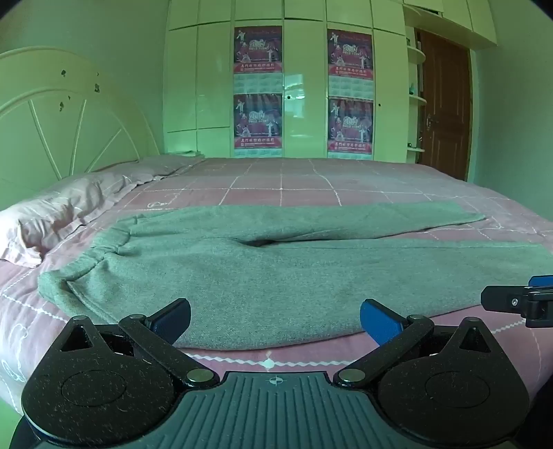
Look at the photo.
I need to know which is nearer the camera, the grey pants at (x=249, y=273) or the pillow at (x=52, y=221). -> grey pants
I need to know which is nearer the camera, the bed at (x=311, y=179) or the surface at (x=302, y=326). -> surface at (x=302, y=326)
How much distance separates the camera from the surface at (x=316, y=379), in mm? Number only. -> 61
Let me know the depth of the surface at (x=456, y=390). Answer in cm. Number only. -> 4.6
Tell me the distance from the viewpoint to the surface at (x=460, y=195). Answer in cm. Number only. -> 71.2
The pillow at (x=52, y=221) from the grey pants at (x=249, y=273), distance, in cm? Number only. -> 49.1
